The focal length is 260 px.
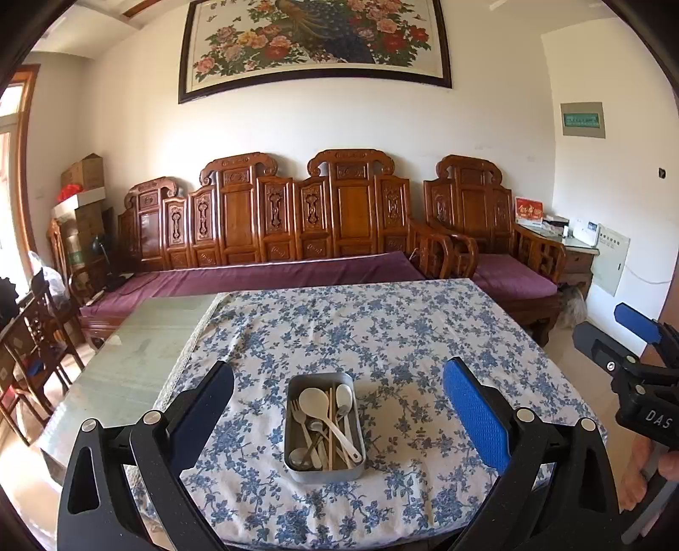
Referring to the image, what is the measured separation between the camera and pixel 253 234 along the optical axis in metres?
1.507

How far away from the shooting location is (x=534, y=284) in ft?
3.607

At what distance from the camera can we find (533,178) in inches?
58.23

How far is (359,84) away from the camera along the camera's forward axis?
124.7 centimetres

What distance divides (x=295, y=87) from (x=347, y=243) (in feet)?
3.482

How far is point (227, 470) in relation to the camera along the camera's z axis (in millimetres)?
333

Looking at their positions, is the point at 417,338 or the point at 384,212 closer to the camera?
the point at 417,338

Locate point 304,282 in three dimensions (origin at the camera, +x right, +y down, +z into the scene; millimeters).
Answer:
(-168, -27, 1244)

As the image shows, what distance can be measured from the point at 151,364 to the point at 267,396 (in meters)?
0.369

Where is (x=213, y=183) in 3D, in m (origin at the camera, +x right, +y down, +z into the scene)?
(-0.797, -0.664, 1.421)

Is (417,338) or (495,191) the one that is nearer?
(417,338)

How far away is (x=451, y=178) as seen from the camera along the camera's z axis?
1477mm

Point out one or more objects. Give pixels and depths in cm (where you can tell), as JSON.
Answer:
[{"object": "red card", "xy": [528, 209], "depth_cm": 149.5}, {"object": "grey wall panel", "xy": [582, 120]}, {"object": "white box", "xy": [612, 259]}]

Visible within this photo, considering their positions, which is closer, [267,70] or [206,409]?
[206,409]

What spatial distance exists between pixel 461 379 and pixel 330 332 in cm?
61.1

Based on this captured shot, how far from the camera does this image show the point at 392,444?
1.277 feet

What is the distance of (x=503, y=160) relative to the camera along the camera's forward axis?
1.442 metres

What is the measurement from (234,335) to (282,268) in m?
0.751
